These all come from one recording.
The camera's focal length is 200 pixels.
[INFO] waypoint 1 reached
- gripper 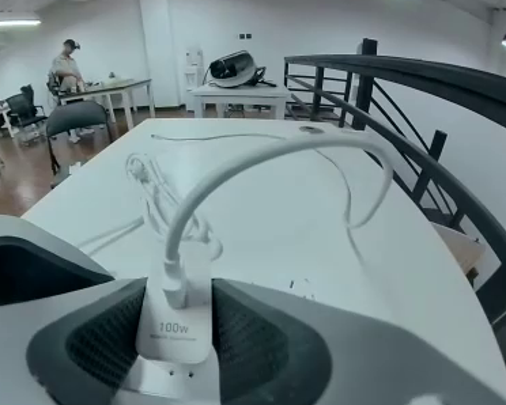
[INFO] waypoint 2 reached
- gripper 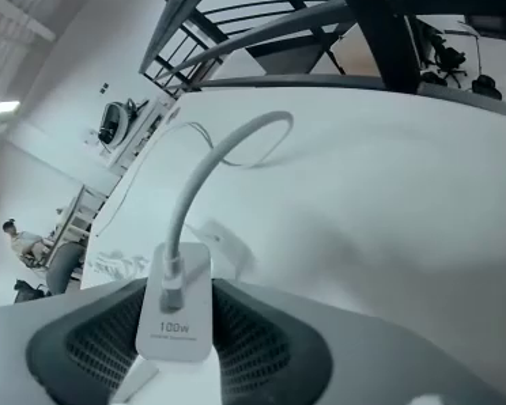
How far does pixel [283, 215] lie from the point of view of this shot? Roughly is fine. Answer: 173 mm or so.
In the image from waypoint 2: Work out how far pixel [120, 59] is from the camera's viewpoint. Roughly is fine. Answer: 2453 mm from the camera.
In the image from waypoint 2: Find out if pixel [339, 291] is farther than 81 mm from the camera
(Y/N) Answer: Y
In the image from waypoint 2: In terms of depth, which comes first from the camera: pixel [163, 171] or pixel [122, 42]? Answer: The nearer one is pixel [163, 171].
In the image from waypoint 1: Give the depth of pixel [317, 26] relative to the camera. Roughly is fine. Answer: Approximately 2756 mm.
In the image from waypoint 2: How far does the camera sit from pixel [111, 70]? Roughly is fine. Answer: About 2465 mm from the camera.
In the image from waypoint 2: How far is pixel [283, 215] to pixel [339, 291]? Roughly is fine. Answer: I'd say 71 mm.
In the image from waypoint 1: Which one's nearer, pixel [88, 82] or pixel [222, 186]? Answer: That would be pixel [222, 186].
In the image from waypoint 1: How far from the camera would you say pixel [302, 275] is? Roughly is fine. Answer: Close to 202 mm.
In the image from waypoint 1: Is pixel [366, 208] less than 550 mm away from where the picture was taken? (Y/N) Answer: Y
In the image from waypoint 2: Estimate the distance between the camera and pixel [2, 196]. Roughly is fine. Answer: Close to 2056 mm.
